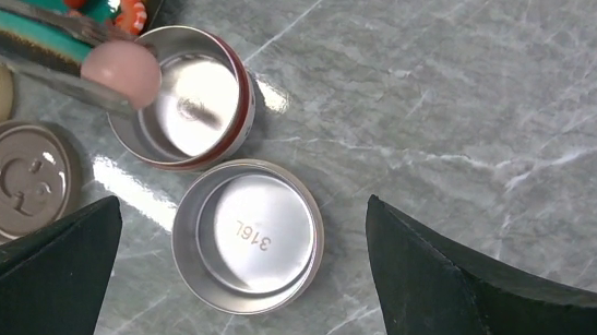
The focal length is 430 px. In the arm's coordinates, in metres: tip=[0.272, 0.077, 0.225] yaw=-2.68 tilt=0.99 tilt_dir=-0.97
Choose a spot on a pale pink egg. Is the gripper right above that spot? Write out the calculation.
Pale pink egg: pixel (119, 73)
Going straight down, the gripper lands at: (301, 203)
Offset right in the image ≈ -0.100 m
Offset up in the image ≈ 0.079 m
Image right, in the arm's axes = (cos(yaw), sin(yaw)) = (cos(-2.68), sin(-2.68)) = (-0.895, -0.445)
Image up, in the arm's axes = (-sin(yaw), cos(yaw)) = (0.445, -0.895)
Move = offset right × image right + offset up × image up = -0.100 × (-0.895, -0.445) + 0.079 × (0.445, -0.895) = (0.125, -0.026) m
Target = tip + move = (0.272, 0.077) + (0.125, -0.026) = (0.397, 0.051) m
Length of the move = √(0.125² + (-0.026)²) = 0.128 m
Lined up (within 0.02 m)? 0.128 ≥ 0.02, so no
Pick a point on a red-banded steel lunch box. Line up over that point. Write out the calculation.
Red-banded steel lunch box: pixel (188, 96)
Going straight down, the gripper lands at: (301, 203)
Offset right in the image ≈ -0.099 m
Offset up in the image ≈ 0.092 m
Image right, in the arm's axes = (cos(yaw), sin(yaw)) = (cos(-2.68), sin(-2.68)) = (-0.895, -0.445)
Image up, in the arm's axes = (-sin(yaw), cos(yaw)) = (0.445, -0.895)
Move = offset right × image right + offset up × image up = -0.099 × (-0.895, -0.445) + 0.092 × (0.445, -0.895) = (0.130, -0.038) m
Target = tip + move = (0.272, 0.077) + (0.130, -0.038) = (0.402, 0.039) m
Length of the move = √(0.130² + (-0.038)²) = 0.135 m
Lined up to begin with (within 0.02 m)? 0.135 ≥ 0.02, so no
